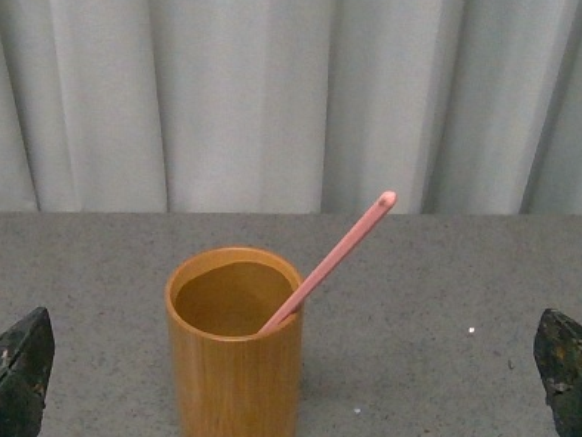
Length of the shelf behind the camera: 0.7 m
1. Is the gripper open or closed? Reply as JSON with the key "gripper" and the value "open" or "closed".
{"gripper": "open"}
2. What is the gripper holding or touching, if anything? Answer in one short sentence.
The gripper isn't holding or touching anything.
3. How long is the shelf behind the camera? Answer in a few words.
0.7 m
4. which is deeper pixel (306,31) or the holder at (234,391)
pixel (306,31)
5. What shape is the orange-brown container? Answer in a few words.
A cylinder with an open top
